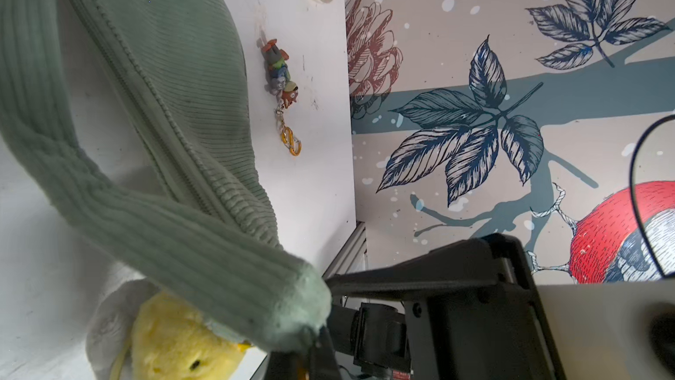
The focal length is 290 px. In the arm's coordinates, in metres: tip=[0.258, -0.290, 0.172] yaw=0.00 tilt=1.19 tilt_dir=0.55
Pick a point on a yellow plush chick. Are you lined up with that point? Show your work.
Yellow plush chick: pixel (172, 358)
Spot straight below the gripper: (44, 273)
Offset right in the image ≈ 0.004 m
Offset up in the image ≈ -0.023 m
Image right, in the arm's axes = (cos(yaw), sin(yaw)) = (cos(0.00), sin(0.00)) = (1.000, 0.000)
Image up, in the arm's axes = (-sin(yaw), cos(yaw)) = (0.000, 1.000)
Move = offset right * image right + offset up * image up = 0.004 * (1.000, 0.000) + (-0.023) * (0.000, 1.000) = (0.004, -0.023) m
Target = tip + move = (0.258, -0.290) + (0.004, -0.023) = (0.262, -0.313) m
Distance to move = sqrt(0.004^2 + (-0.023)^2) = 0.023 m
Lined up (within 0.02 m)? 0.023 >= 0.02, so no
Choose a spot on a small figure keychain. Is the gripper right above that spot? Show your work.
Small figure keychain: pixel (281, 82)
Spot straight below the gripper: (44, 273)
Offset right in the image ≈ 0.225 m
Offset up in the image ≈ 0.162 m
Image right, in the arm's axes = (cos(yaw), sin(yaw)) = (cos(0.00), sin(0.00)) = (1.000, 0.000)
Image up, in the arm's axes = (-sin(yaw), cos(yaw)) = (0.000, 1.000)
Move = offset right * image right + offset up * image up = 0.225 * (1.000, 0.000) + 0.162 * (0.000, 1.000) = (0.225, 0.162) m
Target = tip + move = (0.258, -0.290) + (0.225, 0.162) = (0.483, -0.128) m
Distance to move = sqrt(0.225^2 + 0.162^2) = 0.277 m
Lined up (within 0.02 m)? 0.277 >= 0.02, so no
